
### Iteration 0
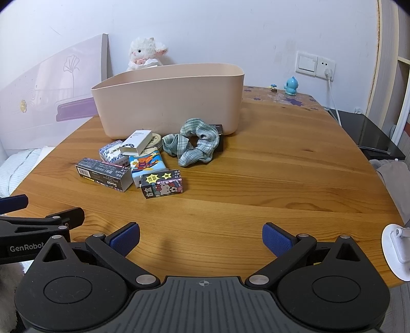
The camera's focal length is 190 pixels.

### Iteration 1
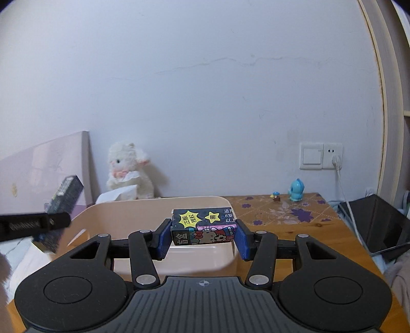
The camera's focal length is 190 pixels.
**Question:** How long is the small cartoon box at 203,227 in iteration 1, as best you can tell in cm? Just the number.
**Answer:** 4.4

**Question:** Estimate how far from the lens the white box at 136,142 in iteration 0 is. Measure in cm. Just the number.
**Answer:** 27.7

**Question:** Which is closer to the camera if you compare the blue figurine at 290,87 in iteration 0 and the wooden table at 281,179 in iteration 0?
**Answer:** wooden table

